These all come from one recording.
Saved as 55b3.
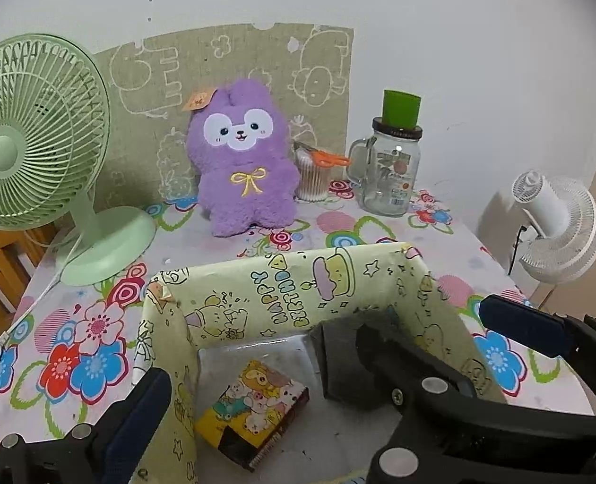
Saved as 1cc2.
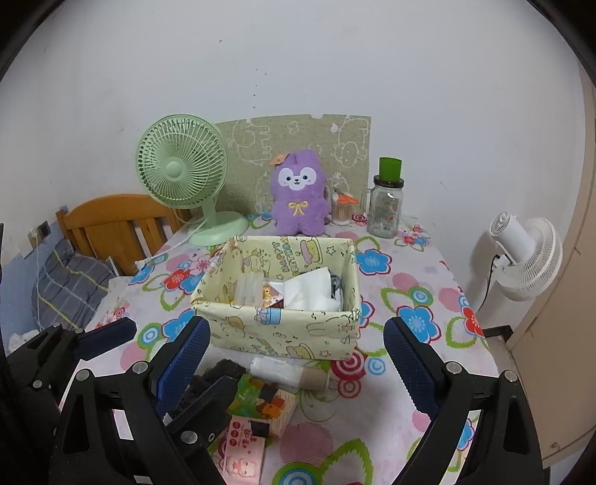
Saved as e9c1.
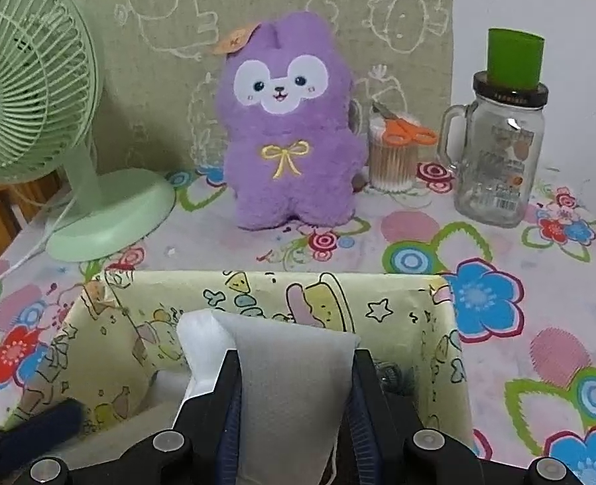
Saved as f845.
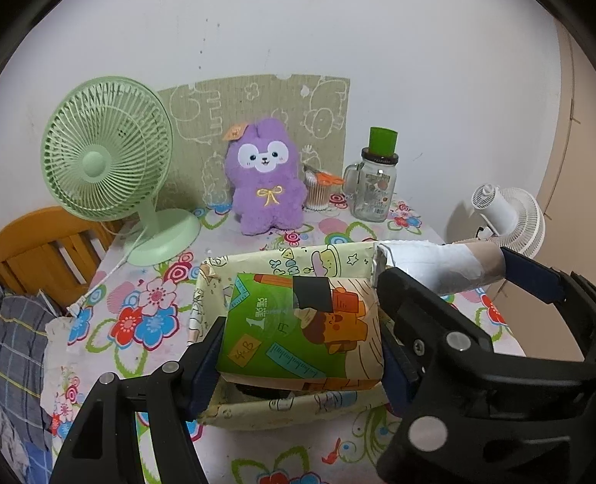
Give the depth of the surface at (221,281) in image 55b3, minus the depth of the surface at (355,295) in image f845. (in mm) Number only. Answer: 85
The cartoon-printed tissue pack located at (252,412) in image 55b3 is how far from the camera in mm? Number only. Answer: 170
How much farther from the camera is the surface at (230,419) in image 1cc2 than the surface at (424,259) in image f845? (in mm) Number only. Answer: 103
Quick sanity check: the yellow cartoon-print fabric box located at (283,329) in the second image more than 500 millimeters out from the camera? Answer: No.
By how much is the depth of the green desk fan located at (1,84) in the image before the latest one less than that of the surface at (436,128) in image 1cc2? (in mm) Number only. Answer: 235
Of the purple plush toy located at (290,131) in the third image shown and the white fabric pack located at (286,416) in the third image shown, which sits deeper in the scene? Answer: purple plush toy
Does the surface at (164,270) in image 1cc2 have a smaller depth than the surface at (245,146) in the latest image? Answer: No.
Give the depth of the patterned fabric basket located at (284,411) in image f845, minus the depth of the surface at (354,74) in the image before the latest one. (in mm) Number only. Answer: -319
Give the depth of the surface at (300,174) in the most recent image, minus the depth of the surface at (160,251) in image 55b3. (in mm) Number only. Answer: 130
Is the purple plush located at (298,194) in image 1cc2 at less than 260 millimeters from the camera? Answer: No.
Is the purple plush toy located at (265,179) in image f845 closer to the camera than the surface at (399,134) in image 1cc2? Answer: Yes.
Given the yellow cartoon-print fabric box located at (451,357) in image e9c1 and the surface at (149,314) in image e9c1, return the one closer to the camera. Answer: yellow cartoon-print fabric box located at (451,357) in image e9c1
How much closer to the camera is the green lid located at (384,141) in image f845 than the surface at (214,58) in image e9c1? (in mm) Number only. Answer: 60
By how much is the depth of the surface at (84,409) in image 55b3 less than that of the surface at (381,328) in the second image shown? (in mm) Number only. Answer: 136
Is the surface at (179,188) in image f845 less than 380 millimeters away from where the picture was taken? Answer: No.
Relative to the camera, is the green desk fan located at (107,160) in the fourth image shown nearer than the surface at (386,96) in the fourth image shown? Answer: Yes.
